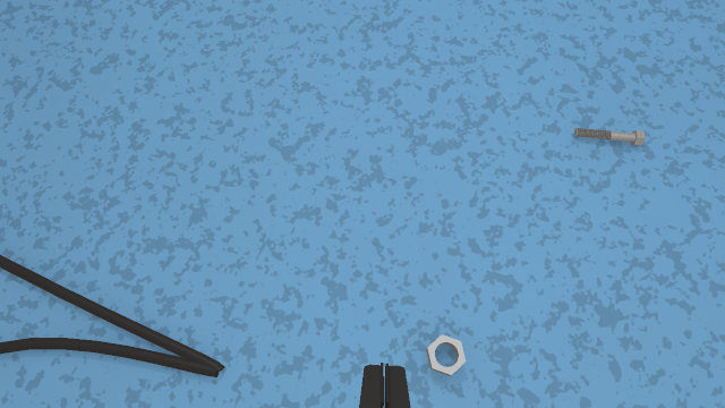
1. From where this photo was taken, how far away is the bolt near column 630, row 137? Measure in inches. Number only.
10.5
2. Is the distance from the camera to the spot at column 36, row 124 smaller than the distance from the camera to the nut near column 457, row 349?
No.
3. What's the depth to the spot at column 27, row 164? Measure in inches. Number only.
11.0
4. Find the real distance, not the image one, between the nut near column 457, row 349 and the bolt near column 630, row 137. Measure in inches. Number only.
6.1
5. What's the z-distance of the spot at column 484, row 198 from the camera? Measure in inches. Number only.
10.3
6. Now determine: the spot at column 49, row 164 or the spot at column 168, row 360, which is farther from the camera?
spot at column 49, row 164
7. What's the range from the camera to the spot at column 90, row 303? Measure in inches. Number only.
9.5
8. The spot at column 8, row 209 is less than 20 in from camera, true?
Yes.
